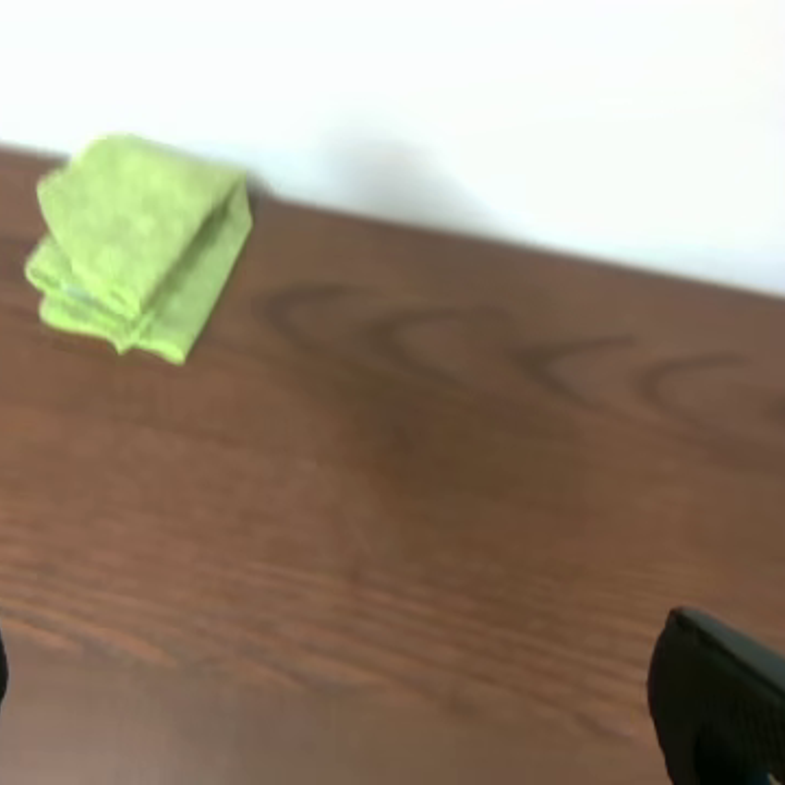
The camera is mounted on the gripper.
cloth pixel	(138, 275)
